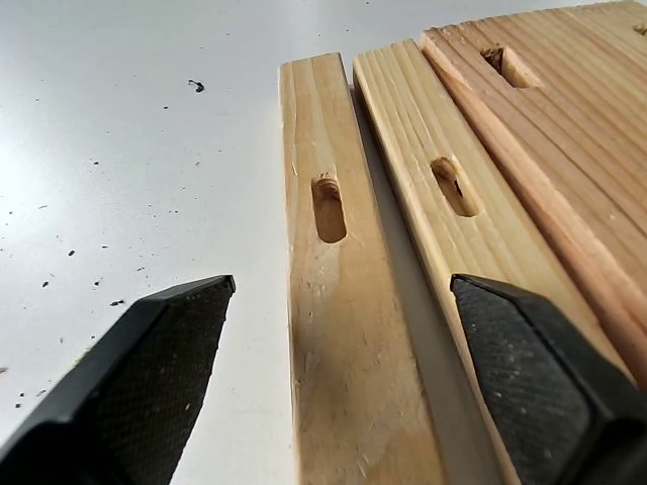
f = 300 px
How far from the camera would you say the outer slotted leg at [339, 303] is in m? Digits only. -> 0.096
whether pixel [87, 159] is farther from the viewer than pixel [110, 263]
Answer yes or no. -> yes
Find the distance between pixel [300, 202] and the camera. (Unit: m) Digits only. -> 0.119
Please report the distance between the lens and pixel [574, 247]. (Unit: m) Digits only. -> 0.105
